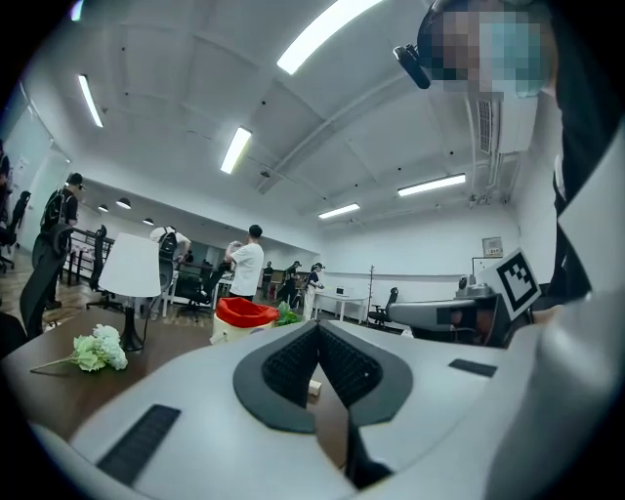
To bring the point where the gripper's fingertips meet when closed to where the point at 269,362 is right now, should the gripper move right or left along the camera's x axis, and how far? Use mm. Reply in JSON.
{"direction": "left", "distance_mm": 29}

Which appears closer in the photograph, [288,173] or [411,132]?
[411,132]

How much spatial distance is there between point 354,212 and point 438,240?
2438 millimetres

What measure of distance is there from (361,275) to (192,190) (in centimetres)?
511.9

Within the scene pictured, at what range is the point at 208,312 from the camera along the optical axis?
8.619 feet

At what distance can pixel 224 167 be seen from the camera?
232.1 cm

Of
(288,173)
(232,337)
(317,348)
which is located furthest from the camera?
(288,173)

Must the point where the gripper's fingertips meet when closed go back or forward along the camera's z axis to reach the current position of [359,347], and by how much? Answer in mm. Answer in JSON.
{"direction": "back", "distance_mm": 44}

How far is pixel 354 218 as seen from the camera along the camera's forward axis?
14.668ft

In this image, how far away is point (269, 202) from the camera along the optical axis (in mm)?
4294

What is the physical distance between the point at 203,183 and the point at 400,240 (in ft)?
17.61

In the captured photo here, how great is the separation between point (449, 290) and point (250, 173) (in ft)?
18.24

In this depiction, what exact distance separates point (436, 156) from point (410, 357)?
11.353ft

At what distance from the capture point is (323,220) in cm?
530.0

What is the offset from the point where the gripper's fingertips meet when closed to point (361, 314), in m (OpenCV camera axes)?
(1.316, 1.823, 3.690)

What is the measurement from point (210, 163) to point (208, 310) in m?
3.56

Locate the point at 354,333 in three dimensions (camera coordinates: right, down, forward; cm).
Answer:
(2.5, 5.5, 8.5)

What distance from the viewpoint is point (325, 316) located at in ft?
14.25

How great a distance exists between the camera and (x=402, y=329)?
2961 millimetres

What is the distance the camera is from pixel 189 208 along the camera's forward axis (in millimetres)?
2918

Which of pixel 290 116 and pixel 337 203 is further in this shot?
pixel 337 203

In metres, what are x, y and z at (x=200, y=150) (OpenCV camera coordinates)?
(-2.663, -2.279, 2.576)

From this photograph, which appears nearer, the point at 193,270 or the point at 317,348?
the point at 317,348

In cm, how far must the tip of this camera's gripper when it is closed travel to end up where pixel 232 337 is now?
34.9

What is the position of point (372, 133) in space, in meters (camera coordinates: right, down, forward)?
(0.988, -1.948, 2.038)

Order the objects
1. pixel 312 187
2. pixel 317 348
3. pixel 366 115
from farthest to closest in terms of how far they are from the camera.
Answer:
pixel 312 187 → pixel 366 115 → pixel 317 348

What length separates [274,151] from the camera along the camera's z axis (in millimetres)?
2827
